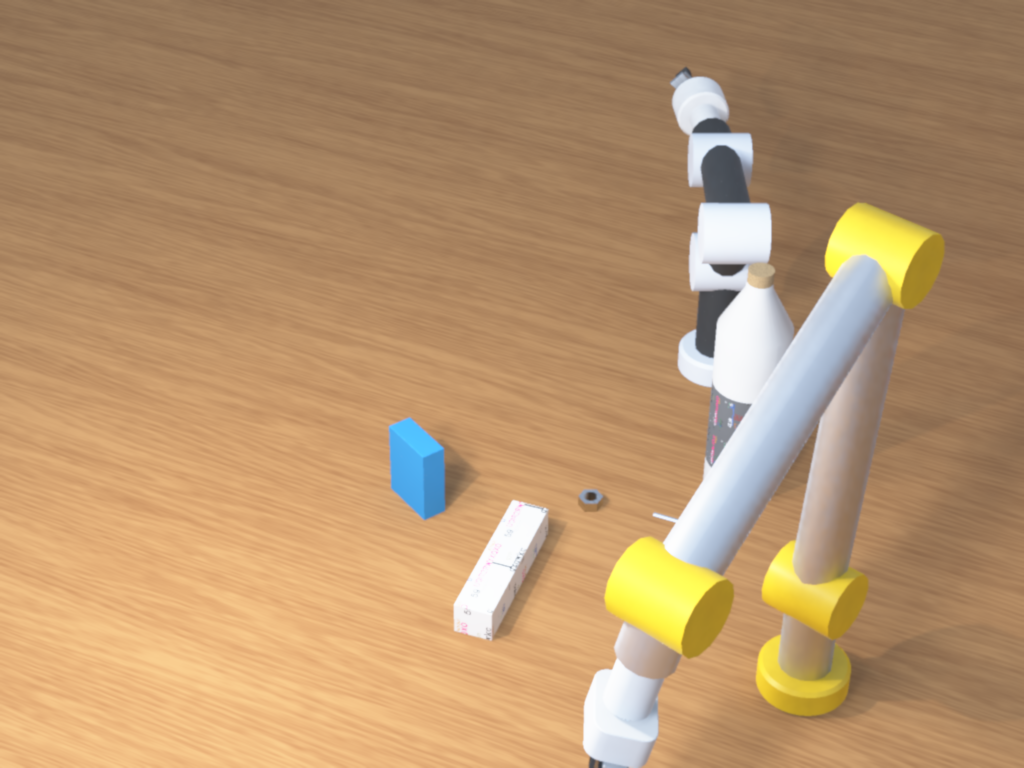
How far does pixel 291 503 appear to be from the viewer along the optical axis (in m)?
2.351

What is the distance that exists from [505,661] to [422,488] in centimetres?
25.9

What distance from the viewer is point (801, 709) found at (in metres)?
2.073

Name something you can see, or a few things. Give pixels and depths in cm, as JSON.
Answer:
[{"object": "box", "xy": [417, 468], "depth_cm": 229.3}]

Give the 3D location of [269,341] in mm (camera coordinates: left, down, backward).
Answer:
(323, -57, -2616)

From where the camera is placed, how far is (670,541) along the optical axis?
5.510 feet

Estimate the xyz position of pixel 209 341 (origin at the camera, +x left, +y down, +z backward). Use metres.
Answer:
(0.403, -0.057, -2.614)

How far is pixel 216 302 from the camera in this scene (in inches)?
105.79

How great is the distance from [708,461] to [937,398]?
1.205 feet

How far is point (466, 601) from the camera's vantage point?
216.0 cm

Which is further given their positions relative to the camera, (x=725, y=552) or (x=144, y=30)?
(x=144, y=30)

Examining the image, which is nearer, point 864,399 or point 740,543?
point 740,543

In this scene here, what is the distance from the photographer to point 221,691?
6.901ft

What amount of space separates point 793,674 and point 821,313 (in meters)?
0.480

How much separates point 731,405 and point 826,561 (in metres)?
0.337

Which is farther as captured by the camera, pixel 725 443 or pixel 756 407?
pixel 725 443

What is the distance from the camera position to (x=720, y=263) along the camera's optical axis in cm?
237.8

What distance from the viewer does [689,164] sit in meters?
2.706
